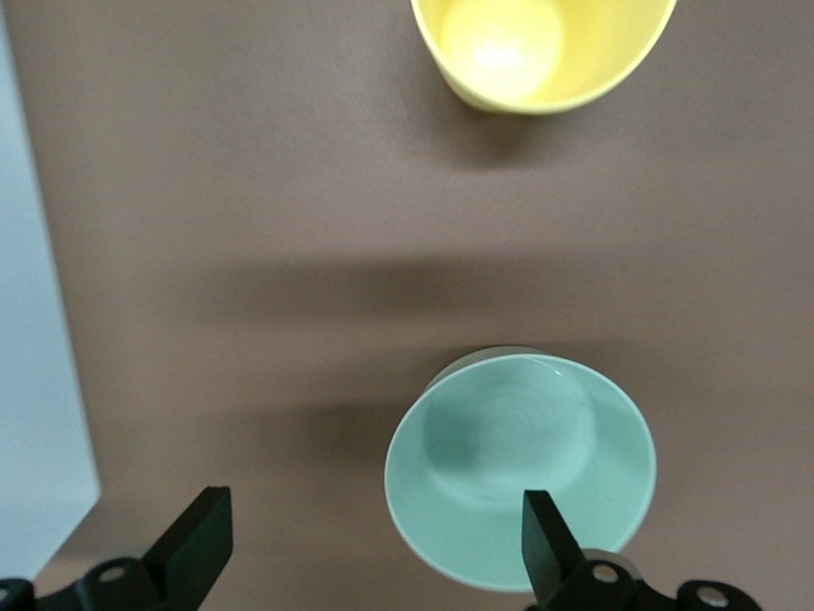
[request] Advance the TCP 0.18 m along its approach direction: would it remain short of the cup at (513, 420)? Format: JSON
[reply] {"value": false}
[request] Tell me the sideways offset of the cup at (513, 420) relative to the end effector. (in m) Format: JSON Use signs: + is right.
[reply] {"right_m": 0.06}
